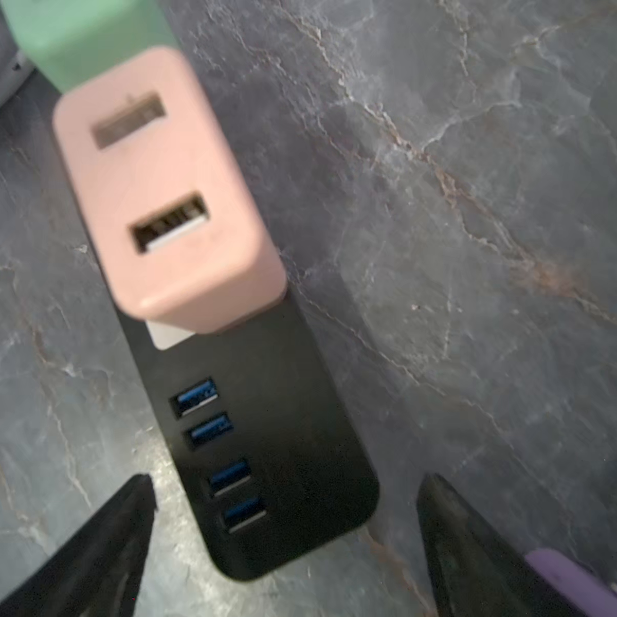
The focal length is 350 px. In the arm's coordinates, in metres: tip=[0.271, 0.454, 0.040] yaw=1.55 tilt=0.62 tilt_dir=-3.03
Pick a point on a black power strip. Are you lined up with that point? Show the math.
Black power strip: at (276, 474)
Where the gripper would land if lowered vertically: (279, 495)
Gap right in the picture ≈ 0.000 m
Gap up in the picture ≈ 0.006 m
Picture right, in the arm's axes = (cos(yaw), sin(yaw)) = (cos(1.55), sin(1.55)) = (0.021, 1.000)
Picture up, in the arm's axes = (-sin(yaw), cos(yaw)) = (-1.000, 0.021)
Move = gap right × picture right + gap up × picture up = 0.000 × (0.021, 1.000) + 0.006 × (-1.000, 0.021) = (-0.006, 0.000) m
New position = tip + move = (0.271, 0.454) + (-0.006, 0.000) = (0.265, 0.454) m
Distance to move = √((-0.006)² + 0.000²) = 0.006 m
Lined up (within 0.02 m)? 0.006 < 0.02, so yes
